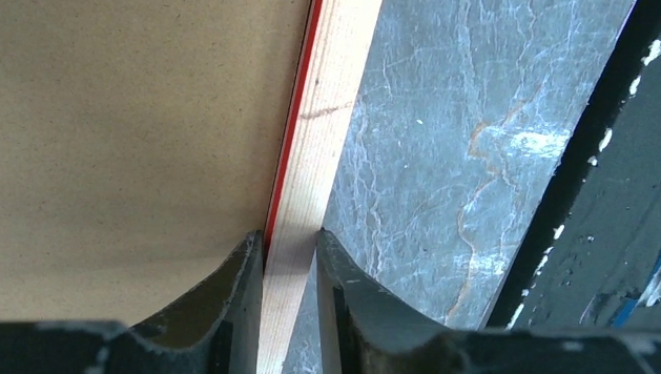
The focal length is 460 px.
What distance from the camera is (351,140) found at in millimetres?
154

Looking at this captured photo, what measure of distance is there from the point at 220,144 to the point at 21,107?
2.11 inches

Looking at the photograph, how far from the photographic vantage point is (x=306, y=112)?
0.135 meters

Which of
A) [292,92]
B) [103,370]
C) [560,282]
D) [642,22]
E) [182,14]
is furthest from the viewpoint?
[560,282]

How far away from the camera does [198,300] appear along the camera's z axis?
3.42 inches

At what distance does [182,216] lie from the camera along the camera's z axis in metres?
0.143

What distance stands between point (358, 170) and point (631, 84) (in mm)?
104

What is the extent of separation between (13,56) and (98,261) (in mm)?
67

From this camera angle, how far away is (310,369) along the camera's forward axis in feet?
0.661

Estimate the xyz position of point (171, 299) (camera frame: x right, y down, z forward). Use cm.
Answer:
(-5.7, 4.0, 15.9)

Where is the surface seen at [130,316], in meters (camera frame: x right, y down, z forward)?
(-0.072, 0.047, 0.158)

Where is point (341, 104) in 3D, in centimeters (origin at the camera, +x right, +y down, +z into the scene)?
(0.3, -2.5, 13.9)

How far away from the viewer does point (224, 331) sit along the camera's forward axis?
2.85 inches

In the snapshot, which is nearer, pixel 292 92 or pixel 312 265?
pixel 292 92

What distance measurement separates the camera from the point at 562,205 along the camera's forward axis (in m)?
0.193

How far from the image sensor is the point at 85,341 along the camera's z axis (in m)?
0.032

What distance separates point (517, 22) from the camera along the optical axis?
5.88 inches

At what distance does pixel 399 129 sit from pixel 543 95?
53 millimetres

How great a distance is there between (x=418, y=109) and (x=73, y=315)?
0.138m

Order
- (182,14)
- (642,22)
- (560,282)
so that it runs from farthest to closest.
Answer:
(560,282), (642,22), (182,14)

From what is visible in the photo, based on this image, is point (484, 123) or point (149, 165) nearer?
point (149, 165)
